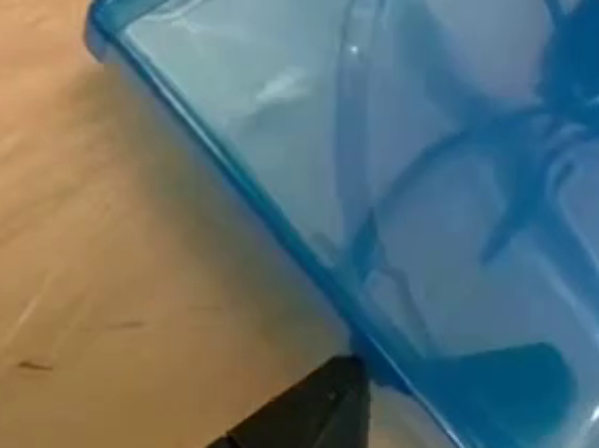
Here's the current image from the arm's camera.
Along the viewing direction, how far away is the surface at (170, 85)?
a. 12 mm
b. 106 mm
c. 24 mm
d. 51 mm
b
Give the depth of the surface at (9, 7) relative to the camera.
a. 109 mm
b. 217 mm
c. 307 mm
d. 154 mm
a
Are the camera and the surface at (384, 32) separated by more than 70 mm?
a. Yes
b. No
a
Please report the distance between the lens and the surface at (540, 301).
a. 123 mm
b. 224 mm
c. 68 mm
a
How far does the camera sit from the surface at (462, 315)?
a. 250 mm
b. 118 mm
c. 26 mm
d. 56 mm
b
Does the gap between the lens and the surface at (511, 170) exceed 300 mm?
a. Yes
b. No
b
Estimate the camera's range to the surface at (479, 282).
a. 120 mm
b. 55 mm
a
